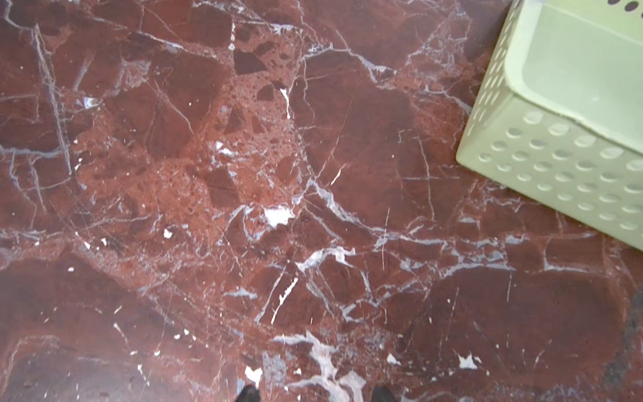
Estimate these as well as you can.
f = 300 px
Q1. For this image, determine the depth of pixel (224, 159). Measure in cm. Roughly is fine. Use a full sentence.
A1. Pixel (224, 159) has a depth from the camera of 23 cm.

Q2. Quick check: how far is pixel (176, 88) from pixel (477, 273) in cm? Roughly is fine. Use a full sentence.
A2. From pixel (176, 88) to pixel (477, 273) it is 27 cm.

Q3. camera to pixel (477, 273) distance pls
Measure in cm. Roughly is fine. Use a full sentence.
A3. Seen from the camera, pixel (477, 273) lies at a depth of 22 cm.

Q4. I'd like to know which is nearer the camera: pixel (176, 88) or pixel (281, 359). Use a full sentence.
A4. Between pixel (176, 88) and pixel (281, 359), the one closer to the camera is pixel (281, 359).

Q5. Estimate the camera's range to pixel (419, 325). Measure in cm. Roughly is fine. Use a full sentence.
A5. The camera is separated from pixel (419, 325) by 20 cm.

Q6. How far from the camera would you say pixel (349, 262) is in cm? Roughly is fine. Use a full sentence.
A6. Pixel (349, 262) lies at roughly 21 cm from the camera.

